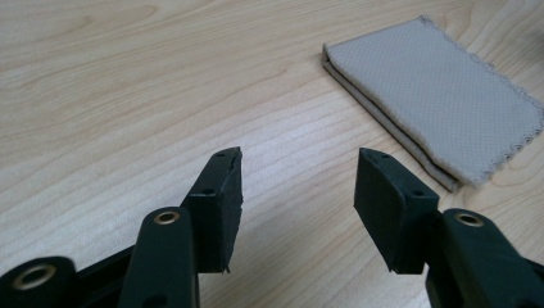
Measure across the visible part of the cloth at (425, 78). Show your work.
Actual size: about 12.4 cm
Edges: (378, 31), (505, 158)
Size in pixels = sqrt((505 - 378)^2 + (158 - 31)^2) = 180 px
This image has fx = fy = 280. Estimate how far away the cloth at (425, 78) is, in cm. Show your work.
Depth = focal length * actual size / size in pixels = 280 * 12.4 / 180 = 19.3 cm
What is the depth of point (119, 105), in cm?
14.6
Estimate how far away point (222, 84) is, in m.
0.17
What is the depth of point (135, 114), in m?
0.14
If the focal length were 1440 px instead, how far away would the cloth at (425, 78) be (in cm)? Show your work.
Depth = focal length * actual size / size in pixels = 1440 * 12.4 / 180 = 99.2 cm
